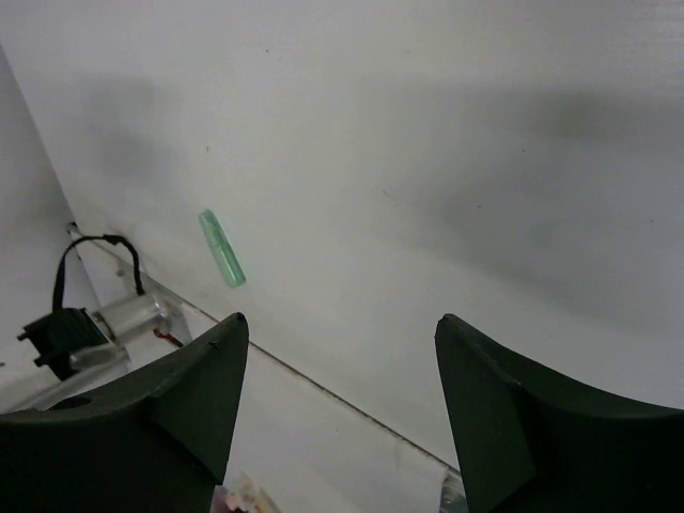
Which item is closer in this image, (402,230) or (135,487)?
(135,487)

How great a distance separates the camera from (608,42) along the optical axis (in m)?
0.17

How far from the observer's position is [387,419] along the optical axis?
0.39 m

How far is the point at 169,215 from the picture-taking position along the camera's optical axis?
503 mm

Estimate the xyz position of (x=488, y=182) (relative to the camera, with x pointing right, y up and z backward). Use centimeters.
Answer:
(7.5, 4.3, -22.5)

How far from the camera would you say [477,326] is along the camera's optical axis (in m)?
0.27

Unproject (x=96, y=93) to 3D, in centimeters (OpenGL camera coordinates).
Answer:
(-29.9, 19.9, -49.1)

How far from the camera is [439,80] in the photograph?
21.9 centimetres

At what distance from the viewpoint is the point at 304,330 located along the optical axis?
41.5 cm

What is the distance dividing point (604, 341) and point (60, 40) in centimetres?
62.8

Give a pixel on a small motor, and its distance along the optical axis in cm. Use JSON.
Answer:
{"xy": [102, 321], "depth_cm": 59.0}

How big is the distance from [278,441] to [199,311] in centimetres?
20.9

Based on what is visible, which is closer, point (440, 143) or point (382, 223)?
point (440, 143)

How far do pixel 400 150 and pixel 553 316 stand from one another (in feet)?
0.43

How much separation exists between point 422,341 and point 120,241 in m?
0.53

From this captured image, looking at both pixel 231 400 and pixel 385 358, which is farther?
pixel 385 358

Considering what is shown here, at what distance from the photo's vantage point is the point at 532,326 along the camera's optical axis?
0.805 feet

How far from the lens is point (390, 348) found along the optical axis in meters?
0.34
